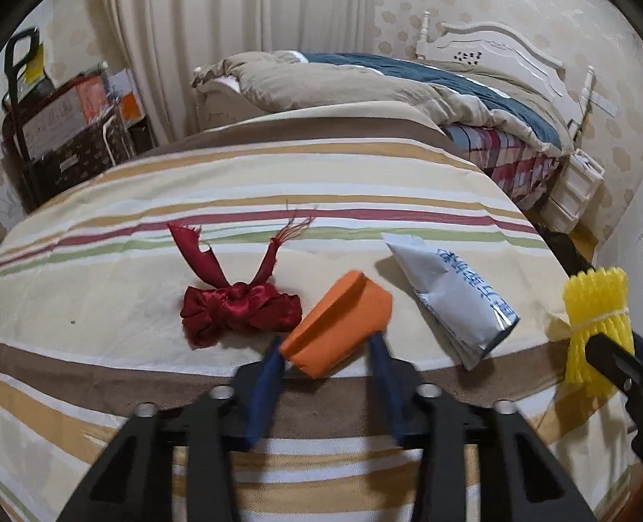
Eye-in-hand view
Tell me the distance from the camera to the striped bed seen at column 281, row 173. In millimeters, please. Roughly is fine. Just the number. -> 233
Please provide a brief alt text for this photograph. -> Robot gripper above a striped bedspread
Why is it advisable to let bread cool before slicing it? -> Cooling allows the crumb to set, so the loaf slices cleanly without becoming gummy.
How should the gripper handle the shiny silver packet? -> Grip it gently to avoid tearing
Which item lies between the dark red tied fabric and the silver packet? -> A folded orange item lies between them.
What is the distance between point column 208, row 204 and the striped bed seen at column 281, row 173, measured point to point (millimeters)? Roughly is fine. Just the number. -> 72
